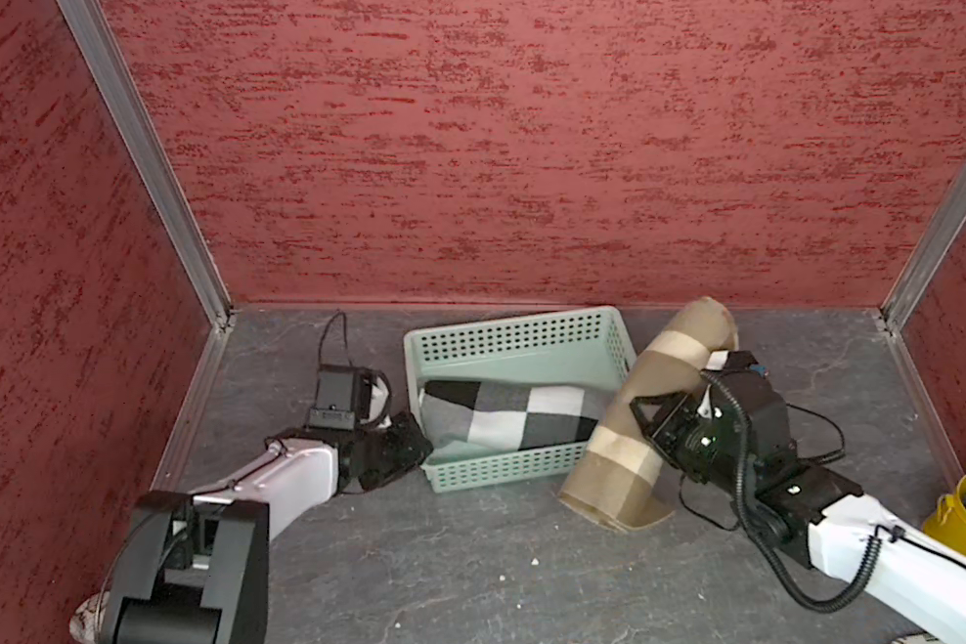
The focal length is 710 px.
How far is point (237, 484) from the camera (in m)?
0.551
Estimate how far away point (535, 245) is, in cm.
116.0
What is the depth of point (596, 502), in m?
0.778
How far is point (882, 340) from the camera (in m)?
1.224
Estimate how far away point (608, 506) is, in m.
0.775
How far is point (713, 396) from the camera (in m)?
0.654
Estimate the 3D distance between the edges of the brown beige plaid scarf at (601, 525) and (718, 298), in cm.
32.1
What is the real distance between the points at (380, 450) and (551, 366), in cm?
40.4
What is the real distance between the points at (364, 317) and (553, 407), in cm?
41.6
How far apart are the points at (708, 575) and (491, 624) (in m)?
0.292
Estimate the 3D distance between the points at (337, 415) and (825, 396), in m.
0.768
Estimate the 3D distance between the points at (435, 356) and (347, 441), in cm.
41.5
